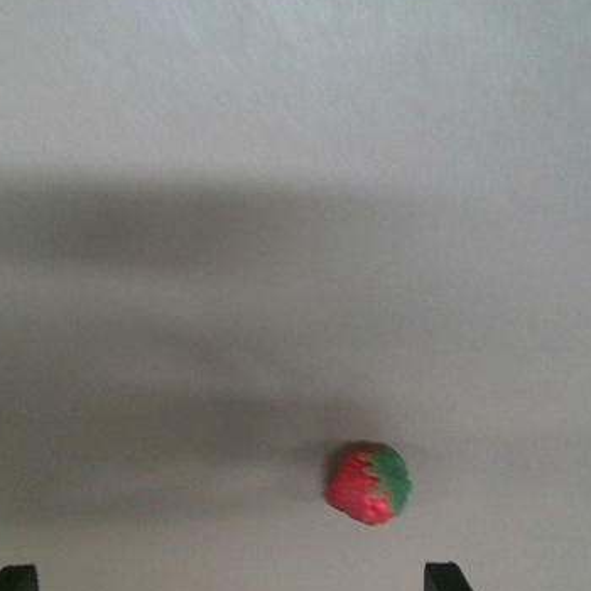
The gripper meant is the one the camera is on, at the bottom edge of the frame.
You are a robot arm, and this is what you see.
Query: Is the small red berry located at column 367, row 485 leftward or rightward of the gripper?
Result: Right.
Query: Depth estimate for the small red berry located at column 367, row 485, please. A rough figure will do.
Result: 269 mm.
